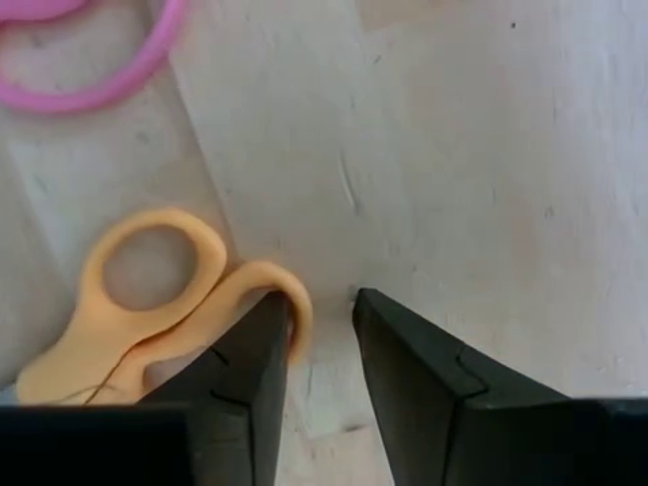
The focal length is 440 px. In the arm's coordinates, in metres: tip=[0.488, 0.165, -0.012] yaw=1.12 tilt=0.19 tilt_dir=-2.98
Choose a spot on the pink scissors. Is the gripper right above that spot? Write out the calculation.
Pink scissors: at (114, 88)
Where the gripper would land: (333, 315)
Error right in the image: about -0.047 m
Error up in the image: about 0.053 m
Image right, in the arm's axes = (cos(yaw), sin(yaw)) = (cos(1.12), sin(1.12)) = (0.436, 0.900)
Image up, in the arm's axes = (-sin(yaw), cos(yaw)) = (-0.900, 0.436)
Move = error right * image right + error up * image up = -0.047 * (0.436, 0.900) + 0.053 * (-0.900, 0.436) = (-0.068, -0.019) m
New position = tip + move = (0.488, 0.165) + (-0.068, -0.019) = (0.420, 0.146) m
Distance to move = sqrt((-0.068)^2 + (-0.019)^2) = 0.071 m
Lined up (within 0.02 m)? 0.071 >= 0.02, so no
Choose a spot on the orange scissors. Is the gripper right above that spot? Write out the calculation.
Orange scissors: at (118, 339)
Where the gripper would land: (333, 315)
Error right in the image: about -0.049 m
Error up in the image: about -0.003 m
Image right, in the arm's axes = (cos(yaw), sin(yaw)) = (cos(1.12), sin(1.12)) = (0.436, 0.900)
Image up, in the arm's axes = (-sin(yaw), cos(yaw)) = (-0.900, 0.436)
Move = error right * image right + error up * image up = -0.049 * (0.436, 0.900) + (-0.003) * (-0.900, 0.436) = (-0.019, -0.045) m
New position = tip + move = (0.488, 0.165) + (-0.019, -0.045) = (0.469, 0.120) m
Distance to move = sqrt((-0.019)^2 + (-0.045)^2) = 0.049 m
Lined up (within 0.02 m)? 0.049 >= 0.02, so no
